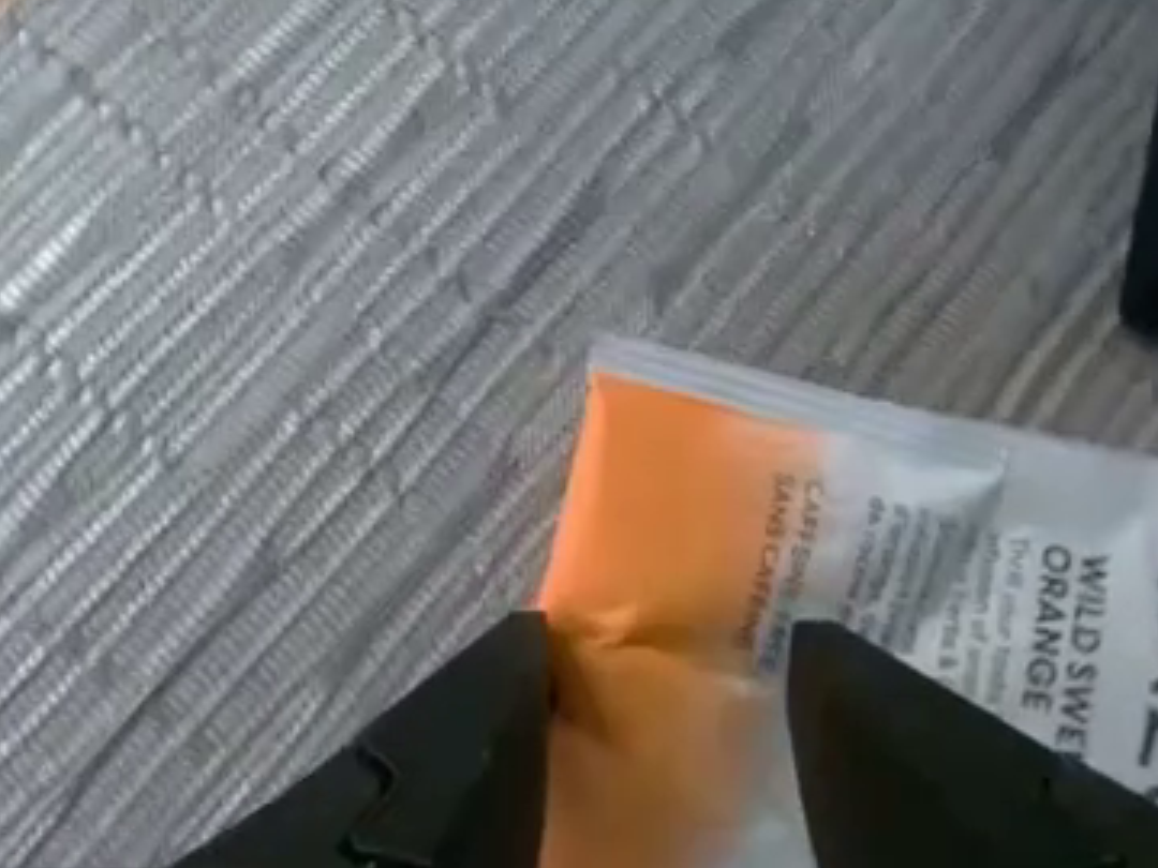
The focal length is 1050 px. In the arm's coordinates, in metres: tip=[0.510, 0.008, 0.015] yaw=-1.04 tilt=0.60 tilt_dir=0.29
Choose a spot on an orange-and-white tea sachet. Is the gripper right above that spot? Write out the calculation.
Orange-and-white tea sachet: at (940, 628)
Going straight down, the gripper lands at: (688, 673)
Error right in the picture ≈ 0.029 m
Error up in the picture ≈ 0.005 m
Picture right, in the arm's axes = (cos(yaw), sin(yaw)) = (cos(-1.04), sin(-1.04)) = (0.506, -0.862)
Picture up, in the arm's axes = (-sin(yaw), cos(yaw)) = (0.862, 0.506)
Move = error right · picture right + error up · picture up = 0.029 · (0.506, -0.862) + 0.005 · (0.862, 0.506) = (0.019, -0.022) m
New position = tip + move = (0.510, 0.008) + (0.019, -0.022) = (0.529, -0.014) m
Length of the move = √(0.019² + (-0.022)²) = 0.029 m
Lined up (within 0.02 m)? 0.029 ≥ 0.02, so no
